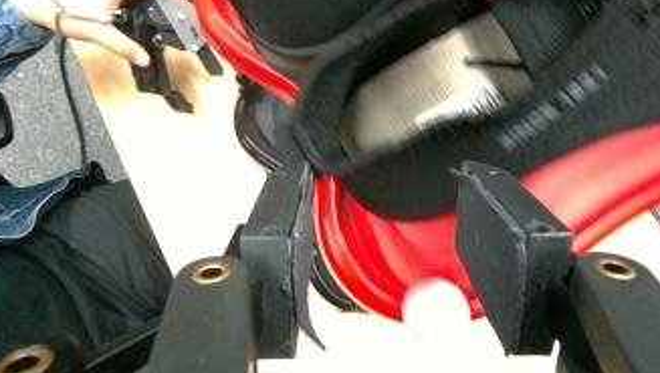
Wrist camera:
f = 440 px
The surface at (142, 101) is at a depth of 22.5 inches.
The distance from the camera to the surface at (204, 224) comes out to 21.3 inches.
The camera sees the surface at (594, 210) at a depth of 6.4 inches.
